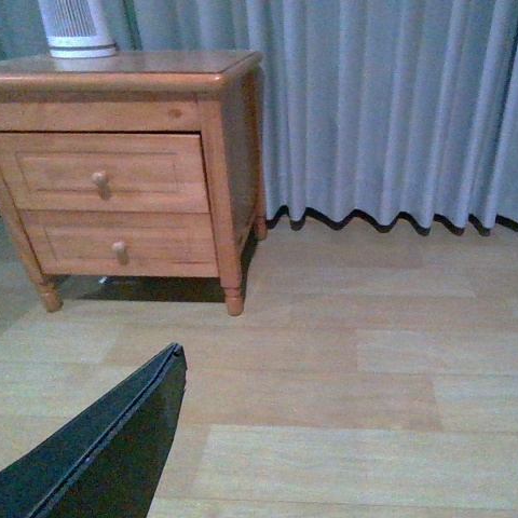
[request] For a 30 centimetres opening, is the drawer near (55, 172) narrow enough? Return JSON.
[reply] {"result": true}
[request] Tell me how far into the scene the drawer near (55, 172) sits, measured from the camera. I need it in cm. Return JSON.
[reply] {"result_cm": 77.6}
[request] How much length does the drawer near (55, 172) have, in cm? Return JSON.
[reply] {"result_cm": 37.1}
